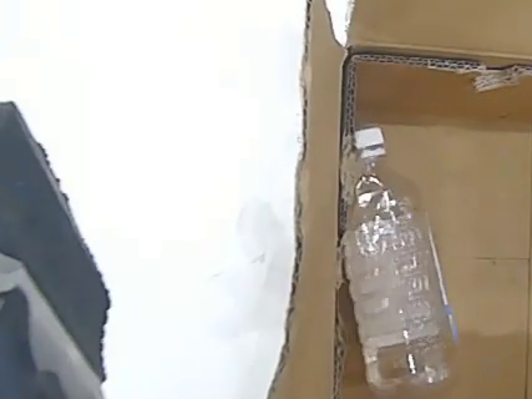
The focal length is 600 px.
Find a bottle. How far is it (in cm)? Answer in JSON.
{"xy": [389, 253], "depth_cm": 42.2}
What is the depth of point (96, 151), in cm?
42.8
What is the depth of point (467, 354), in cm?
45.5
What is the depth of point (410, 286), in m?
0.416
